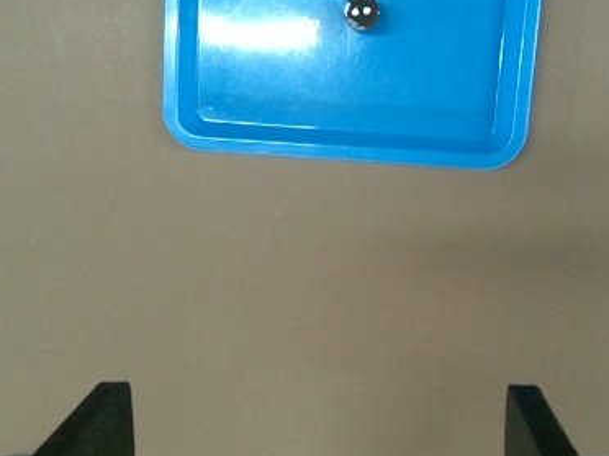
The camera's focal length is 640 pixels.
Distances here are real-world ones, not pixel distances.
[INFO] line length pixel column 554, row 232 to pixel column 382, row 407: 25.1 centimetres.
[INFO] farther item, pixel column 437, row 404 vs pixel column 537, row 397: Pixel column 437, row 404.
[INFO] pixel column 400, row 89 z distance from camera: 58.8 centimetres.
